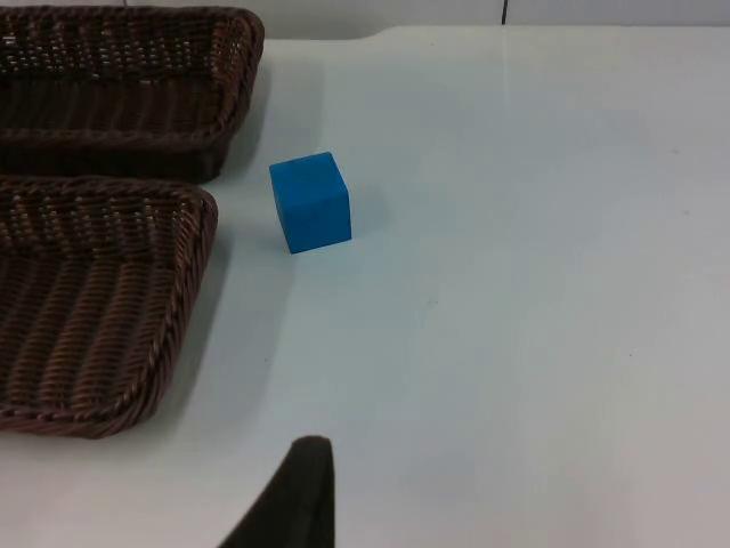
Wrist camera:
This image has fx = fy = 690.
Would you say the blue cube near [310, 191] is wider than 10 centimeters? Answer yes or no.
No.
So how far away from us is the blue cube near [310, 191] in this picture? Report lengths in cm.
49.5 centimeters.
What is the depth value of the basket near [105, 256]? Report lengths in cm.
50.9 centimeters.
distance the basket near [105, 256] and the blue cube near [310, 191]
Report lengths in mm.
158 millimeters.
